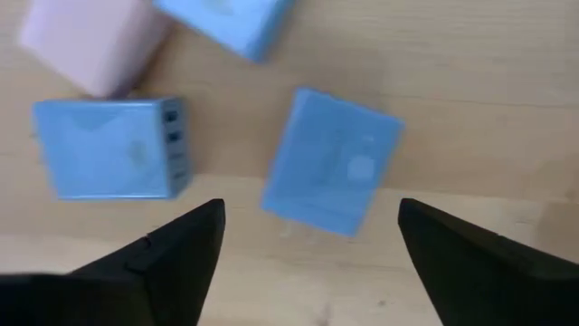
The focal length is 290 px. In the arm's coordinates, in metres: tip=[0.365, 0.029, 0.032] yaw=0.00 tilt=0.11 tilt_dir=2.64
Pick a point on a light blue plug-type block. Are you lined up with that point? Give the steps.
Light blue plug-type block: at (113, 141)
Spot straight below the gripper: (316, 195)
Gap right in the picture ≈ -0.086 m
Gap up in the picture ≈ 0.021 m
Picture right, in the arm's axes = (cos(yaw), sin(yaw)) = (cos(0.00), sin(0.00)) = (1.000, 0.000)
Picture up, in the arm's axes = (-sin(yaw), cos(yaw)) = (0.000, 1.000)
Move = gap right * picture right + gap up * picture up = -0.086 * (1.000, 0.000) + 0.021 * (0.000, 1.000) = (-0.086, 0.021) m
New position = tip + move = (0.365, 0.029) + (-0.086, 0.021) = (0.279, 0.050) m
Length of the move = sqrt((-0.086)^2 + 0.021^2) = 0.089 m
Lined up (within 0.02 m)? 0.089 >= 0.02, so no
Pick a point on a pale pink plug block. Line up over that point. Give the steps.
Pale pink plug block: at (95, 37)
Spot straight below the gripper: (316, 195)
Gap right in the picture ≈ -0.087 m
Gap up in the picture ≈ 0.062 m
Picture right, in the arm's axes = (cos(yaw), sin(yaw)) = (cos(0.00), sin(0.00)) = (1.000, 0.000)
Picture up, in the arm's axes = (-sin(yaw), cos(yaw)) = (0.000, 1.000)
Move = gap right * picture right + gap up * picture up = -0.087 * (1.000, 0.000) + 0.062 * (0.000, 1.000) = (-0.087, 0.062) m
New position = tip + move = (0.365, 0.029) + (-0.087, 0.062) = (0.278, 0.091) m
Length of the move = sqrt((-0.087)^2 + 0.062^2) = 0.107 m
Lined up already (within 0.02 m)? 0.107 >= 0.02, so no
